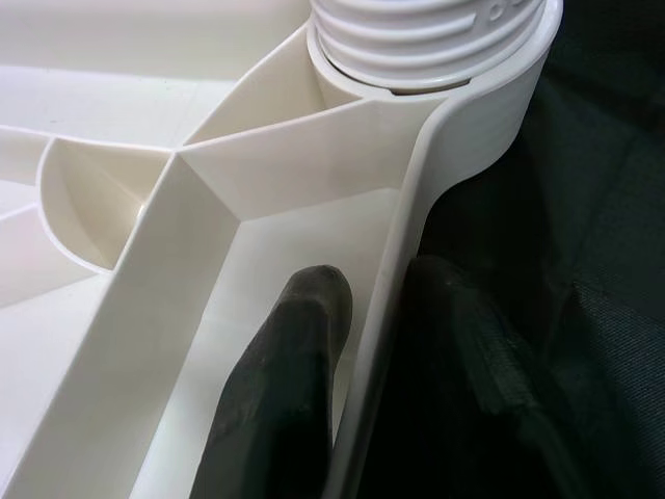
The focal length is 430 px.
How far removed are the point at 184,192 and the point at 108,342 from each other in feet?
0.146

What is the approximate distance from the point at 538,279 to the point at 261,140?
76mm

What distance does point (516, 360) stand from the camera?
0.061m

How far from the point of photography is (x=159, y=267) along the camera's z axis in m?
0.111

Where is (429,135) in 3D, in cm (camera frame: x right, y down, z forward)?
(2.0, -2.4, 8.7)

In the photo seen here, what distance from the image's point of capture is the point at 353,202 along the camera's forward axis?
0.126 m

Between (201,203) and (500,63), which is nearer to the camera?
(500,63)

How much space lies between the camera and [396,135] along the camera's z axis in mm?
102

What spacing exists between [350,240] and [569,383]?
6.4 centimetres

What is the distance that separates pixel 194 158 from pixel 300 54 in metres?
0.042

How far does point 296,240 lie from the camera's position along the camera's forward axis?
127mm

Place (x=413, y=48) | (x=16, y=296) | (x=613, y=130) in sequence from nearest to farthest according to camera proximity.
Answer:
(x=413, y=48) < (x=613, y=130) < (x=16, y=296)

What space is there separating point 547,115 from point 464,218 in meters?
0.038

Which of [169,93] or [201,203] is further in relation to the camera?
[169,93]

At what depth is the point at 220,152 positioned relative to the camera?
0.110 metres

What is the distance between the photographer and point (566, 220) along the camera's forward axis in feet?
0.337

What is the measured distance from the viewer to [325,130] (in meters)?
0.100

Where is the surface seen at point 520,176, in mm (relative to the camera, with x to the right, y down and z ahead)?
(48, -20, 109)

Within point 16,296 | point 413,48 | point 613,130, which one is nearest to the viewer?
point 413,48

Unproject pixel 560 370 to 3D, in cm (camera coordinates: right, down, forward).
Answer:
(4.8, 2.5, 8.9)

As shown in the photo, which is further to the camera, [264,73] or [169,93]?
[169,93]

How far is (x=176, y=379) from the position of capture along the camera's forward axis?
0.398ft
